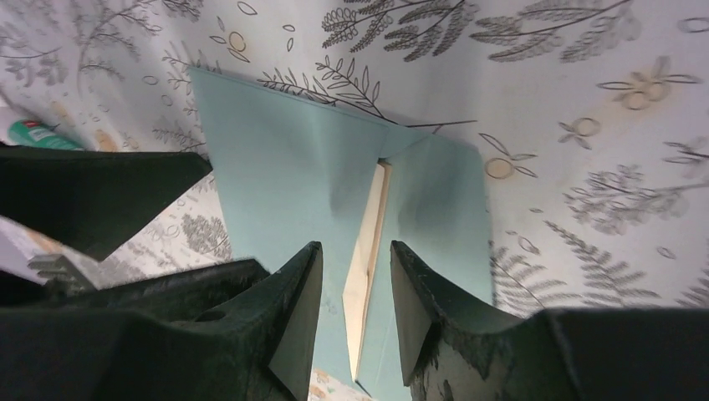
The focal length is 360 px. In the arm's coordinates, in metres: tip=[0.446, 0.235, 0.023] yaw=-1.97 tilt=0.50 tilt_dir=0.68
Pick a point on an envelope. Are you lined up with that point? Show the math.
Envelope: at (296, 149)
Where the gripper would land: (373, 224)
Error right in the picture ≈ -0.036 m
Error up in the picture ≈ 0.029 m
Picture right, in the arm's axes = (cos(yaw), sin(yaw)) = (cos(-1.97), sin(-1.97)) = (-0.389, -0.921)
Picture up, in the arm's axes = (-sin(yaw), cos(yaw)) = (0.921, -0.389)
Move = error right × picture right + error up × picture up = -0.036 × (-0.389, -0.921) + 0.029 × (0.921, -0.389) = (0.041, 0.022) m
Target = tip + move = (0.446, 0.235) + (0.041, 0.022) = (0.487, 0.257) m
Distance to move = √(0.041² + 0.022²) = 0.047 m
Lined up (within 0.02 m)? 0.047 ≥ 0.02, so no
